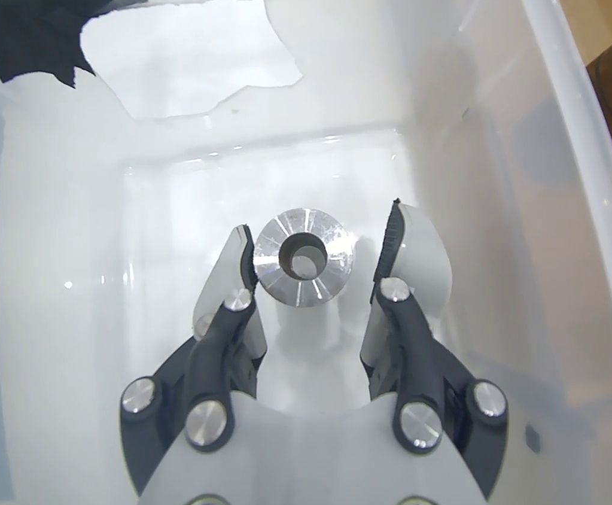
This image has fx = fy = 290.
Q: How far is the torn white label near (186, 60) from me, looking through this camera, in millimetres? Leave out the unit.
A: 176
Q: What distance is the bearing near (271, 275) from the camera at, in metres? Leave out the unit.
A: 0.105
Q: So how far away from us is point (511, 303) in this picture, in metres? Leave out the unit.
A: 0.099
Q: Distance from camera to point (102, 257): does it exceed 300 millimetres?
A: No.
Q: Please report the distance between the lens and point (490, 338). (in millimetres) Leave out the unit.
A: 117
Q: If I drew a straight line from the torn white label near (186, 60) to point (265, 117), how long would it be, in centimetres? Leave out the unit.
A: 8.5
